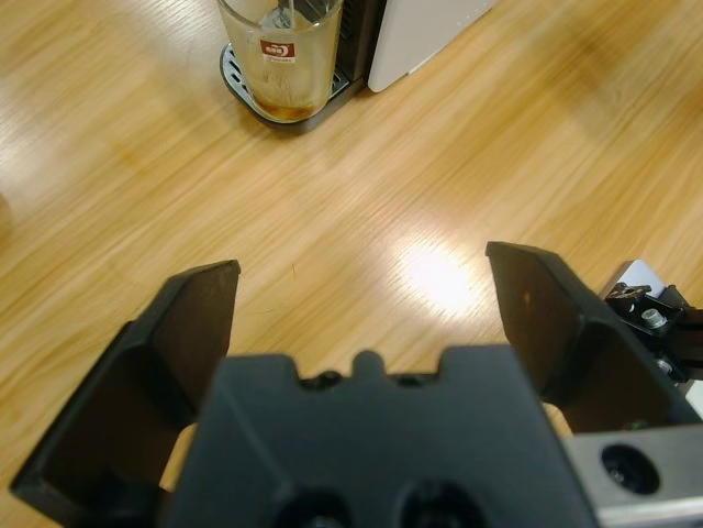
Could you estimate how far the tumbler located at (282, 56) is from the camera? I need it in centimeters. 19 cm
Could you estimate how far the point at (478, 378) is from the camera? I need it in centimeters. 5 cm
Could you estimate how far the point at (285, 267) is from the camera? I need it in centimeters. 26 cm
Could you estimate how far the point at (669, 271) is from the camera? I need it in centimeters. 32 cm
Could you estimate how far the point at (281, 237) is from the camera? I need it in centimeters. 26 cm
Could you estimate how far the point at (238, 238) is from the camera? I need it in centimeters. 26 cm
